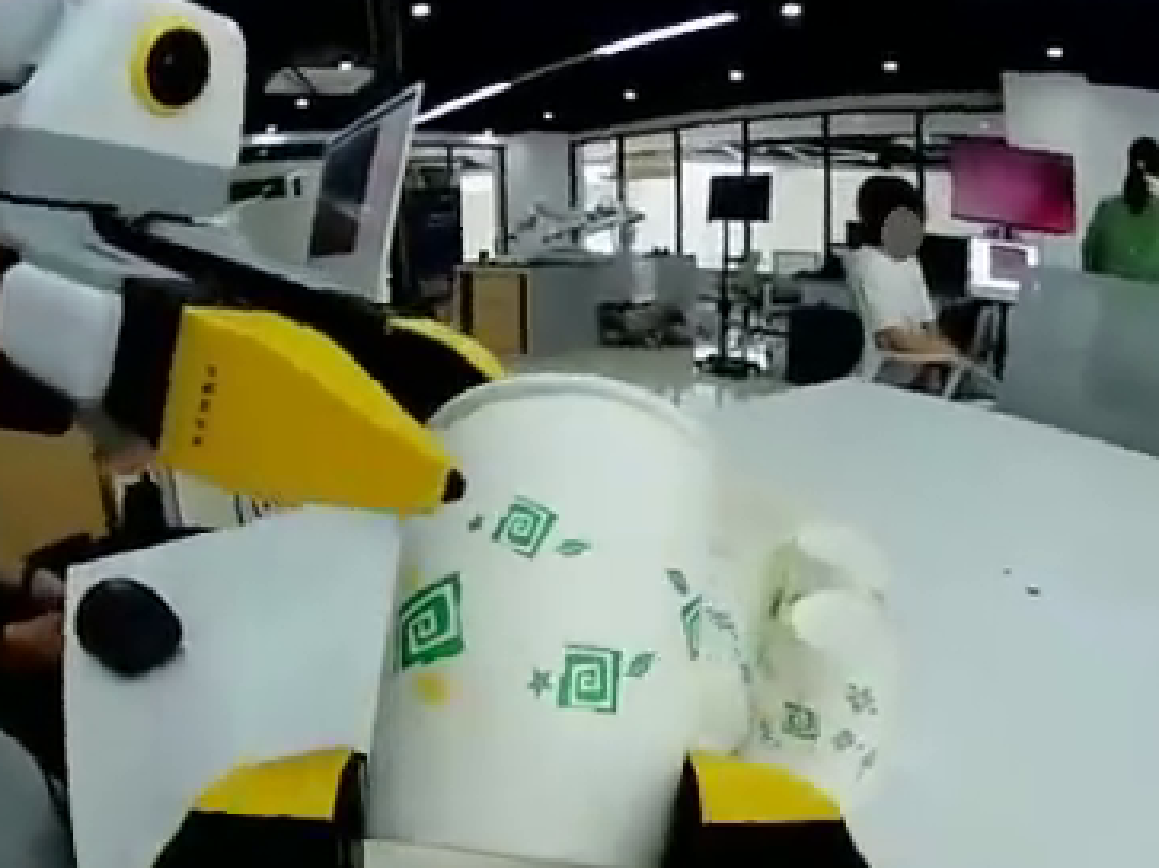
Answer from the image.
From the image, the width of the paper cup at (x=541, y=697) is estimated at 5 cm.
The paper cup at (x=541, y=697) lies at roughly 9 cm from the camera.
